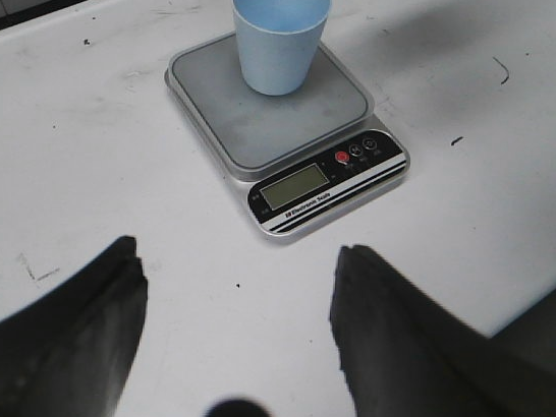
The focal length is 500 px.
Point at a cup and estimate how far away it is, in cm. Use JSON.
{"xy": [282, 3], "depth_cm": 41.4}
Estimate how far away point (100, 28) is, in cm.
52.5
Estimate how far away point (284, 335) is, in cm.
35.7
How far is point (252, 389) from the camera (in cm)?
33.7
